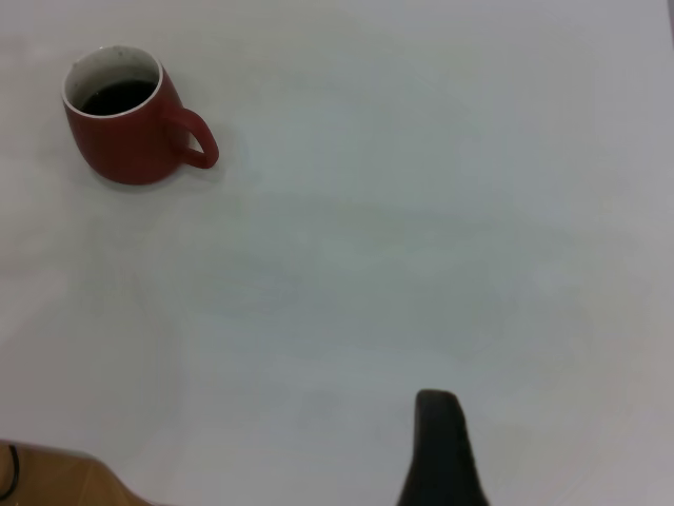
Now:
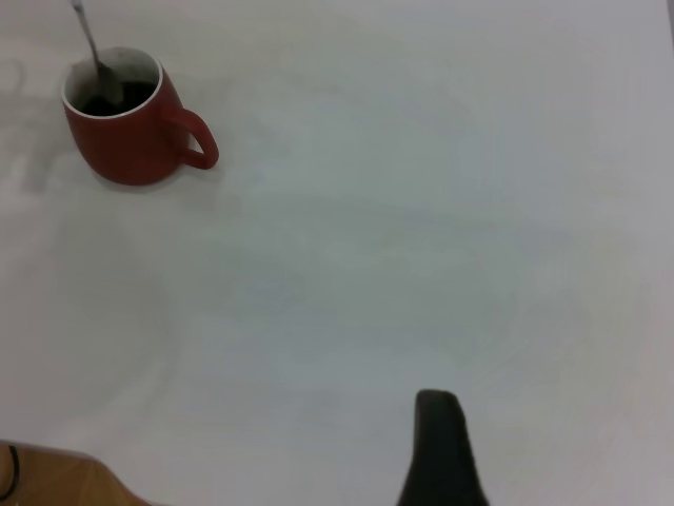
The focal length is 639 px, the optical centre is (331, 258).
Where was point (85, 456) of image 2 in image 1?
[85, 456]
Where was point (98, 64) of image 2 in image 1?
[98, 63]
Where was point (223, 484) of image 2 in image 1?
[222, 483]
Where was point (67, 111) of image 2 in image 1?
[67, 109]
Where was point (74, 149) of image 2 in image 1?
[74, 148]
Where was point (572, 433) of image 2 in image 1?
[571, 434]
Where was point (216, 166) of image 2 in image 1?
[216, 165]
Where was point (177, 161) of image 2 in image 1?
[177, 161]
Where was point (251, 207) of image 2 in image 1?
[250, 206]
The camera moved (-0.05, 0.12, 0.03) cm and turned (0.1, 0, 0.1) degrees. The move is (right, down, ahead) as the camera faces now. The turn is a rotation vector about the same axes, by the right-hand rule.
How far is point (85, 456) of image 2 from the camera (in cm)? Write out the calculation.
Match in image 1: (85, 456)
Lens distortion: small
With the camera's turn undone = (85, 456) rotated by (-0.1, 0, -0.1) degrees = (85, 458)
Disparity in y = 458 − 456 = 2 px, too small to triangulate
Estimated depth ≈ 45.4 cm
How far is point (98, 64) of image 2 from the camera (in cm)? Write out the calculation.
Match in image 1: (98, 63)
Lens distortion: small
With the camera's turn undone = (98, 63) rotated by (-0.1, 0, -0.1) degrees = (98, 65)
Disparity in y = 65 − 64 = 1 px, too small to triangulate
Estimated depth ≈ 54.2 cm
